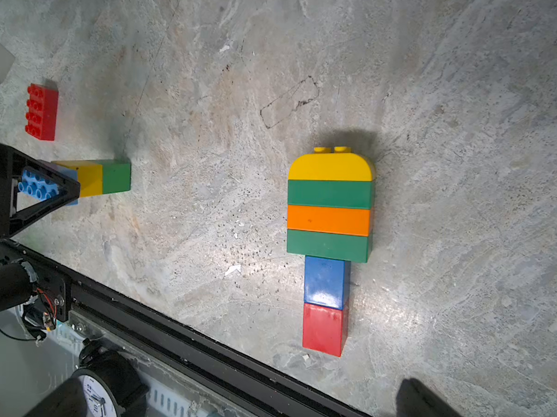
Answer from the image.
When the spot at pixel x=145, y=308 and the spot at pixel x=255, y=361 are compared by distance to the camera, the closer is the spot at pixel x=255, y=361.
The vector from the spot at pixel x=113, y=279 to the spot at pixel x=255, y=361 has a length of two hundred eighteen millimetres.
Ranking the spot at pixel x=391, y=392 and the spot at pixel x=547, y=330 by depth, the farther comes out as the spot at pixel x=391, y=392.
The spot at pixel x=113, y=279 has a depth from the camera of three hundred ninety-four millimetres.
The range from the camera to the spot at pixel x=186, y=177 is three hundred thirty-two millimetres.
